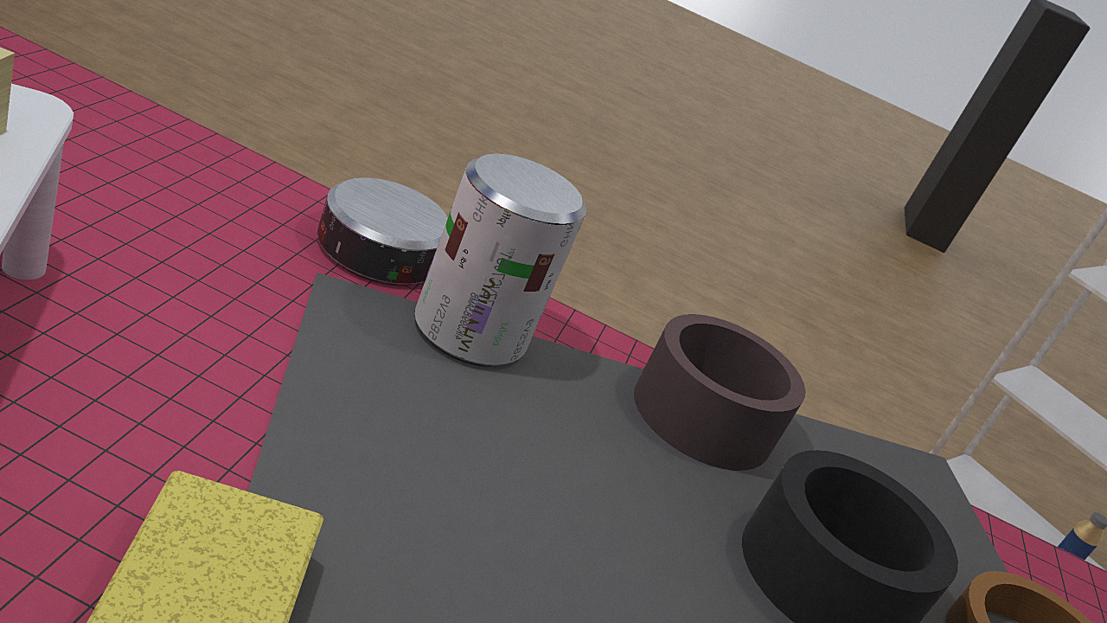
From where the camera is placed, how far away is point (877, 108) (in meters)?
4.55

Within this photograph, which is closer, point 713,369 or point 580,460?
point 580,460

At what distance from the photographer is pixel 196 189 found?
67.2 centimetres

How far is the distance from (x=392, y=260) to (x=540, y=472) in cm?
17.6

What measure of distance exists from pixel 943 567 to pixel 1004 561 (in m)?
0.15

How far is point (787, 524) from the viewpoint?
53.2 centimetres

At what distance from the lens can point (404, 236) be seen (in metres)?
0.65

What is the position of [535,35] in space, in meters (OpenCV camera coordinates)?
(-0.061, -0.955, 3.554)

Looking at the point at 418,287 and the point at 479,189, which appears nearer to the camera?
the point at 479,189

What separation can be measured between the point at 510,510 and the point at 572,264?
5.594 ft

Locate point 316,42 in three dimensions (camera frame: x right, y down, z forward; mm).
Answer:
(-631, -716, 2742)

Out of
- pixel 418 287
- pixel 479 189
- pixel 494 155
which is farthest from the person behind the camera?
pixel 418 287

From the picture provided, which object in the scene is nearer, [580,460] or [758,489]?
[580,460]

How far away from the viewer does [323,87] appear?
8.242 ft

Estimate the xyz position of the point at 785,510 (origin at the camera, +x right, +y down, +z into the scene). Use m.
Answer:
(0.121, 0.104, 0.534)

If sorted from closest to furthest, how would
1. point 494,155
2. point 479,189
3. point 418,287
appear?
point 479,189 → point 494,155 → point 418,287

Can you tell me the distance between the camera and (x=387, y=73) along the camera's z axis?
2.75m

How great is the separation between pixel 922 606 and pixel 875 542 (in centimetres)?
7.2

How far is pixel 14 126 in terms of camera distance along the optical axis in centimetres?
47.8

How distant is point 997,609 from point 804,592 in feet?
0.51

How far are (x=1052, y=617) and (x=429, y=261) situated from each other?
0.43 meters

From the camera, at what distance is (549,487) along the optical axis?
0.55 m

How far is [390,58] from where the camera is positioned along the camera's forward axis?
9.343ft
